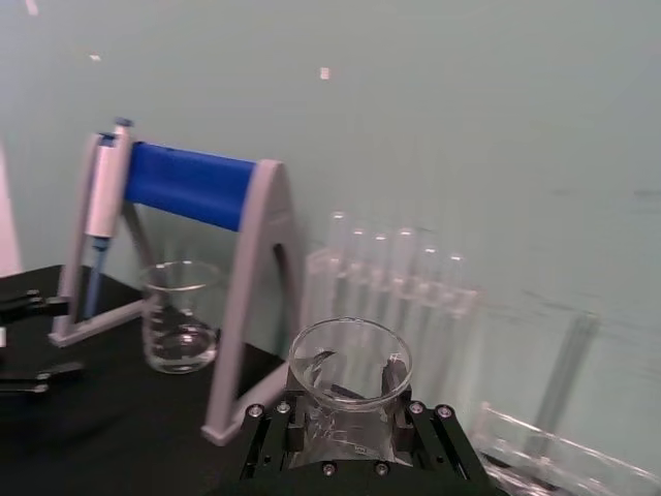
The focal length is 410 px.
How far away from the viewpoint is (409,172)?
0.40m

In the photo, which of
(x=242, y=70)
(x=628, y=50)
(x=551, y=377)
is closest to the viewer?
(x=628, y=50)

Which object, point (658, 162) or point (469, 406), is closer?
point (658, 162)

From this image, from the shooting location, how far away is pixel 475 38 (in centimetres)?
33.9

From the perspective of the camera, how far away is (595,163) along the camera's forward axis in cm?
31.4

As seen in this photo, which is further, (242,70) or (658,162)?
(242,70)

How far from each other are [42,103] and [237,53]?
0.50m

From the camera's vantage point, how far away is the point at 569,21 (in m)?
0.30

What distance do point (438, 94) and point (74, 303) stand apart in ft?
1.67

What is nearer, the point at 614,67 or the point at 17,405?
the point at 614,67

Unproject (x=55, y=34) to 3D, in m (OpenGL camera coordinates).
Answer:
(-0.455, 0.357, -0.673)

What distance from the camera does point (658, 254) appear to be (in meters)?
0.31

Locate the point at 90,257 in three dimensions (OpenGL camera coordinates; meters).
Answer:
(-0.313, -0.013, -0.533)

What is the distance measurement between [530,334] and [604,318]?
0.06 meters

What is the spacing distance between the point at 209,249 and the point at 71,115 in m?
0.38

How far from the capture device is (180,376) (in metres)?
0.50

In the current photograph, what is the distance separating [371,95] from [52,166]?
69.1 cm

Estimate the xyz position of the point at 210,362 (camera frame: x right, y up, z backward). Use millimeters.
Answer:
(-153, -148, -528)

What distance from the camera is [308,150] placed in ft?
1.50

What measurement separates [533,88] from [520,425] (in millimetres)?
303

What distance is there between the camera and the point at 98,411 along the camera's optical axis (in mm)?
427

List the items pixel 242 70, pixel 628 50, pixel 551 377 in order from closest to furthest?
pixel 628 50 < pixel 551 377 < pixel 242 70

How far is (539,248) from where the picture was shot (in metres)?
0.35
